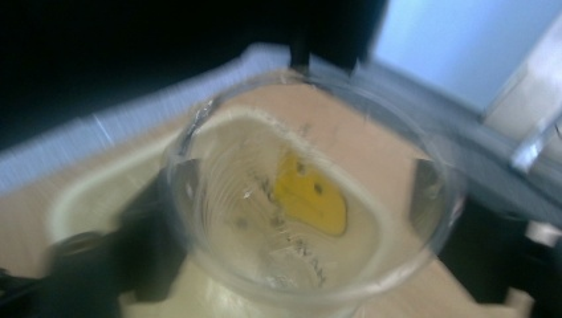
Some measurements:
Q: How far back from the lens is the surface at (488, 70)?
A) 327 centimeters B) 152 centimeters C) 70 centimeters D) 704 centimeters
A: B)
Q: In this image, is the tub located at (81, 204) over 20 centimeters away from the camera?
A) Yes B) No
A: A)
Q: Are the camera and the surface at (370, 158) more than 20 centimeters apart?
A) No B) Yes
A: B)
Q: Please compute the straight-line distance between the tub located at (81, 204) and the surface at (408, 298).
A) 111 centimeters B) 38 centimeters C) 191 centimeters D) 65 centimeters
A: B)
Q: Depth estimate for the surface at (407, 164), please.
A) 71 centimeters B) 120 centimeters C) 202 centimeters D) 42 centimeters
A: D)
Q: Camera-to-surface at (211, 293) range?
A) 58 centimeters B) 28 centimeters
A: B)
Q: the depth at the surface at (318, 98)?
A) 490 centimeters B) 53 centimeters C) 111 centimeters D) 233 centimeters
A: B)
